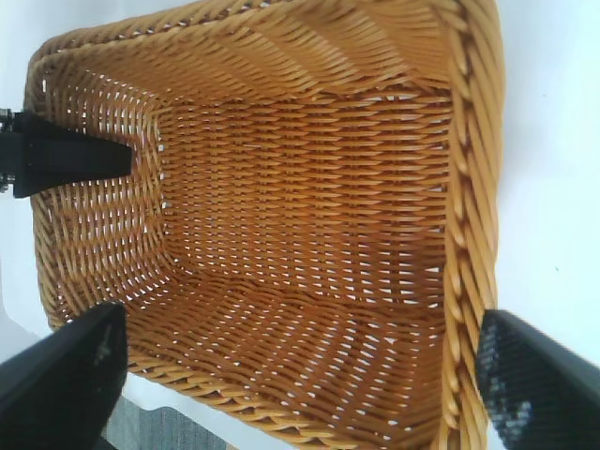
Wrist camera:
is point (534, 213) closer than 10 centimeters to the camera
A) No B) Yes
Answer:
A
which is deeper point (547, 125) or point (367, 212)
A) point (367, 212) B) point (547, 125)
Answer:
A
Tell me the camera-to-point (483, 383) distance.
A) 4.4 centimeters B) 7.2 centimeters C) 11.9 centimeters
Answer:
C
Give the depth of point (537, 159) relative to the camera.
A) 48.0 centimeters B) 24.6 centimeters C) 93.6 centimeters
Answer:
B
